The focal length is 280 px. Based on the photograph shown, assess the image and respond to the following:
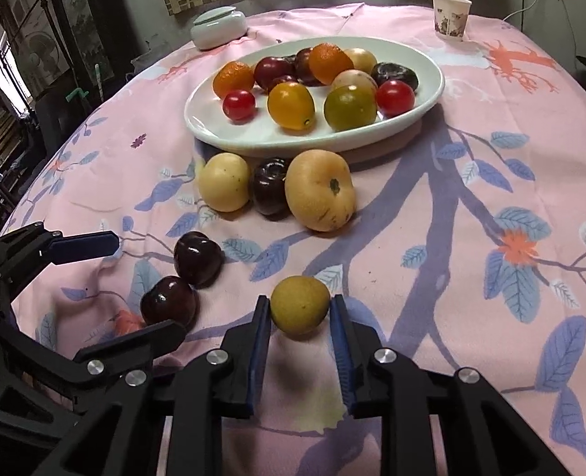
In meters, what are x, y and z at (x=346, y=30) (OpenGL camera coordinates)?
(0.097, 0.389, -0.411)

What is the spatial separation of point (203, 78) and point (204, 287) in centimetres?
37.3

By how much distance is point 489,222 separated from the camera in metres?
0.139

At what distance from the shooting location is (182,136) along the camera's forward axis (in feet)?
0.899

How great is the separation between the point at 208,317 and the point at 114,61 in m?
1.838

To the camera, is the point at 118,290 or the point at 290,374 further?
the point at 118,290

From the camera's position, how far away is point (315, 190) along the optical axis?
5.54 inches

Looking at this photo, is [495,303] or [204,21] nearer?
[495,303]

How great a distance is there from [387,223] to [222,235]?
0.102m

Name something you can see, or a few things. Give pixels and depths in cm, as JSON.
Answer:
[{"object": "paper cup", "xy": [450, 17], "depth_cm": 29.7}, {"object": "small yellow fruit", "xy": [300, 305], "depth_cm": 11.1}, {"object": "white lidded jar", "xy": [219, 28], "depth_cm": 48.1}, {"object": "white oval plate", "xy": [435, 87], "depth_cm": 18.8}]

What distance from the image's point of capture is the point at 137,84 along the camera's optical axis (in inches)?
18.68

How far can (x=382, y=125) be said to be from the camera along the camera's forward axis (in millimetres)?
160

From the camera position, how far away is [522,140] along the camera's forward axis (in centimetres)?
16.3

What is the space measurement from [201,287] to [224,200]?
0.181 feet

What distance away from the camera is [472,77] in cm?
23.8

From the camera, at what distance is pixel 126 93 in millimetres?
452

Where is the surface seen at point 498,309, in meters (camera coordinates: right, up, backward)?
(0.103, -0.037, -0.110)

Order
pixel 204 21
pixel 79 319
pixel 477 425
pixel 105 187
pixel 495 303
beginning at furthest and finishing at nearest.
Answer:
pixel 204 21, pixel 105 187, pixel 79 319, pixel 495 303, pixel 477 425
